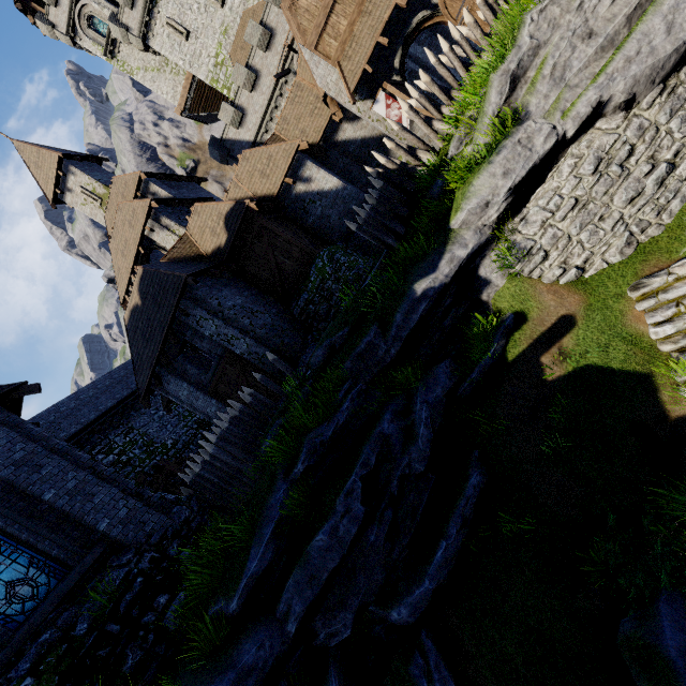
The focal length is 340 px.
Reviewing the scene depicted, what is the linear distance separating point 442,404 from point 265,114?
30991 mm

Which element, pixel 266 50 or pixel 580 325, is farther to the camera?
pixel 266 50

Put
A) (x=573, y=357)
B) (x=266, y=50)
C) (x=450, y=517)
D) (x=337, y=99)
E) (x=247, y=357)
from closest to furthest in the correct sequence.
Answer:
(x=450, y=517)
(x=573, y=357)
(x=247, y=357)
(x=337, y=99)
(x=266, y=50)

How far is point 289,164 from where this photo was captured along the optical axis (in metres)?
16.5

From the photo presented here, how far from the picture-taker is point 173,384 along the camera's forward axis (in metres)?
15.8

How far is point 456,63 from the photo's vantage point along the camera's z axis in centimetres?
1032

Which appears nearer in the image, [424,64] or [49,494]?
[49,494]

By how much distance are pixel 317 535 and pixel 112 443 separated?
902 inches

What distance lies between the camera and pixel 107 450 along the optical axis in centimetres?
2262

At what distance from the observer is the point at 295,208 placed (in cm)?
1778

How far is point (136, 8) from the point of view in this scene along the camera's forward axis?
32.0 metres

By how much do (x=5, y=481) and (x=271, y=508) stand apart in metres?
6.85

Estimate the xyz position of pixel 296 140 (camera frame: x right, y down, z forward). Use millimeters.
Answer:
(-2196, -9517, 16156)

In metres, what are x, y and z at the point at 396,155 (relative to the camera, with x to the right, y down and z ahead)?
(2.89, -10.19, 18.69)

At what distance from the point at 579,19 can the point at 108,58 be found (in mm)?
47955

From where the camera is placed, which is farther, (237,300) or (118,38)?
(118,38)

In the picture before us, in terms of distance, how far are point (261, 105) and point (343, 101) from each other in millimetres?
17772

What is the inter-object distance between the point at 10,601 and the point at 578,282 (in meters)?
14.7

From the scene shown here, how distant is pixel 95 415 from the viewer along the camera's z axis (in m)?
23.6

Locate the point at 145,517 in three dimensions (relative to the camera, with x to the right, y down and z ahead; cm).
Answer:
(-525, 463, 911)

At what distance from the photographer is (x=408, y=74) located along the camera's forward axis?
87.9 ft

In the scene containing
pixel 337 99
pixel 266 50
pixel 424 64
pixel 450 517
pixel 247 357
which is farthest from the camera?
pixel 266 50

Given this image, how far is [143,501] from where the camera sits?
31.4 ft
